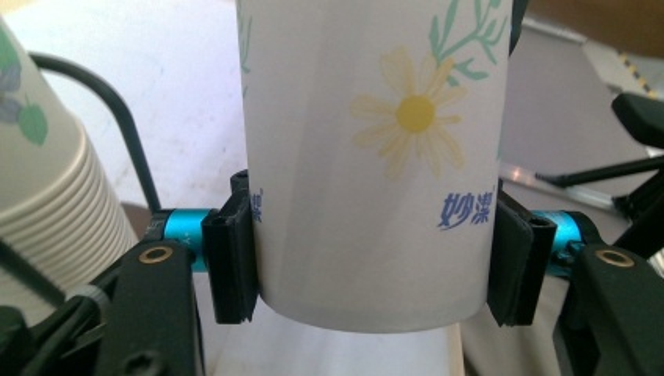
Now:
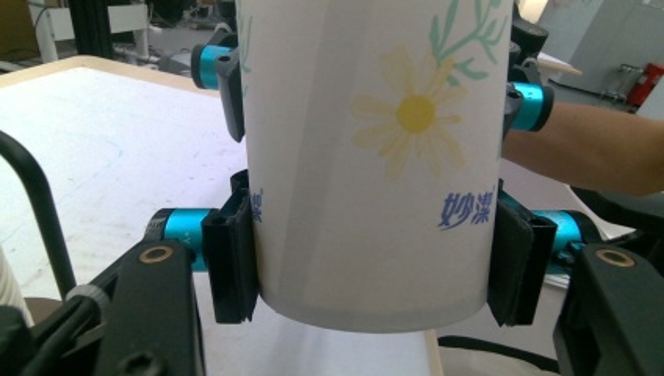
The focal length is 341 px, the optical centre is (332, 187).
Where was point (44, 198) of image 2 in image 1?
[129, 125]
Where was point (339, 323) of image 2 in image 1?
on the gripper
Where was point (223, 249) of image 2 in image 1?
on the gripper
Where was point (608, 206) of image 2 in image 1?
[648, 128]
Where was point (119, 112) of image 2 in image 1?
[154, 25]
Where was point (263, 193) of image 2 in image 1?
on the gripper
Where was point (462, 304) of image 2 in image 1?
on the gripper
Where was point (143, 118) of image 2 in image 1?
[177, 32]
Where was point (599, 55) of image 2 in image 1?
out of view
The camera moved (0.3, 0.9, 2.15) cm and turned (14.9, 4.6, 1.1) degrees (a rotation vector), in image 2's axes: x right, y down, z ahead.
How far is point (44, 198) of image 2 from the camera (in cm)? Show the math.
Same point in image 1: (129, 125)
Lens distortion: small
Without the rotation = (129, 125) rotated by (-14.9, -4.6, -1.1) degrees = (92, 218)
Parallax in x = 92 − 44 = 48 px
Pixels from centre = 92 − 332 = -240 px
Depth = (focal length × move right − pixels from centre × move ahead) ÷ parallax = (341 × 0.3 − (-240) × 2.15) ÷ 48 = (102.3 − (-516)) ÷ 48 = 618.3 ÷ 48 = 12.9 cm
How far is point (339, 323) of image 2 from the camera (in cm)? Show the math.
Same point in image 1: it moves with the camera, so can't triangulate
Depth ≈ 6.0 cm
